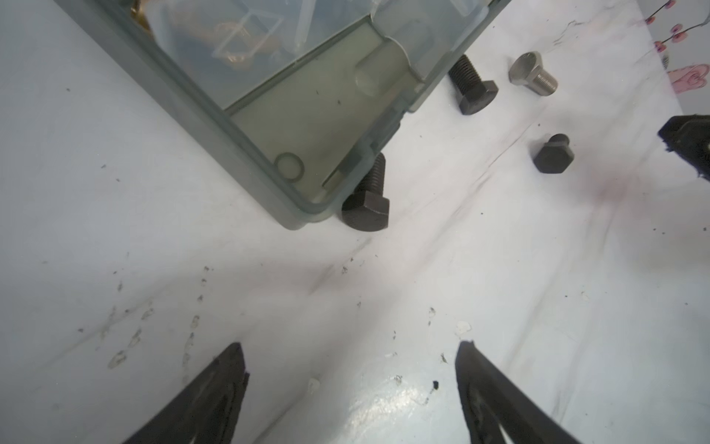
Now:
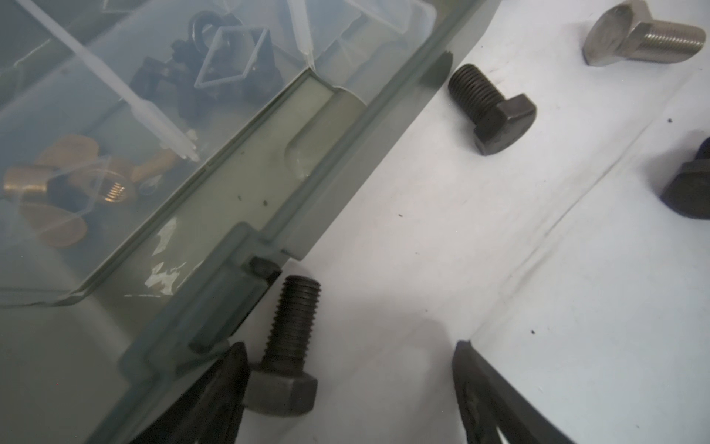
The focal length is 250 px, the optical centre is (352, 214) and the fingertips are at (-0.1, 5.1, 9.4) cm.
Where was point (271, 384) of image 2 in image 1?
[376, 197]
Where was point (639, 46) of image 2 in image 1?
[533, 79]
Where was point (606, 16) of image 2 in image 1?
[523, 56]
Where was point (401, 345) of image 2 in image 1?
[422, 210]
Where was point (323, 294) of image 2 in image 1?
[386, 166]
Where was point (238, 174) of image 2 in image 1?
[318, 75]
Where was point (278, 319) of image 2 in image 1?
[369, 171]
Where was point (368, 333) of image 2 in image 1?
[405, 200]
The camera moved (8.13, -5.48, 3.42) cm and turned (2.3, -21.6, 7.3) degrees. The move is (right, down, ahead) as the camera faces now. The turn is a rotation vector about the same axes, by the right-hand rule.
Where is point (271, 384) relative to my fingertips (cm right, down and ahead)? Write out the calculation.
Match in image 1: (376, 197)
Lens distortion: small
Corrected for the turn = (376, 197) rotated by (-2.3, 21.6, -7.3) degrees = (477, 196)
Parallax in x = 477 − 271 = 206 px
Pixels from centre = 477 − 352 = 125 px
Depth = (focal length × move right − pixels from centre × move ahead) / parallax = (250 × 8.13 − 125 × 3.42) / 206 = (2032.5 − 427.5) / 206 = 1605 / 206 = 7.8 cm
Right of the camera ≈ -2.5 cm
Down from the camera ≈ 4.9 cm
From the fingertips = (right, down, depth) − fingertips = (-2.5, 4.9, 7.8) − (-0.1, 5.1, 9.4) = (-2.4, -0.2, -1.6) cm
If I closed now, would that point be between the fingertips? maybe
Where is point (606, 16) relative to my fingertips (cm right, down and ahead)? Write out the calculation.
Match in image 1: (523, 56)
Lens distortion: small
Corrected for the turn = (523, 56) rotated by (-2.3, 21.6, -7.3) degrees = (674, -30)
Parallax in x = 674 − 606 = 68 px
Pixels from centre = 674 − 352 = 322 px
Depth = (focal length × move right − pixels from centre × move ahead) / parallax = (250 × 8.13 − 322 × 3.42) / 68 = (2032.5 − 1101.24) / 68 = 931.26 / 68 = 13.7 cm
Right of the camera ≈ 14.0 cm
Down from the camera ≈ -10.2 cm
From the fingertips = (right, down, depth) − fingertips = (14.0, -10.2, 13.7) − (-0.1, 5.1, 9.4) = (14.1, -15.3, 4.3) cm
If I closed now, would that point be between the fingertips? no
